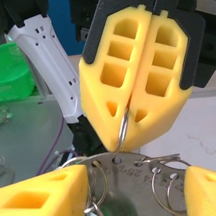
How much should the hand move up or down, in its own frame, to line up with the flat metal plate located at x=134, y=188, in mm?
Down: 9 mm

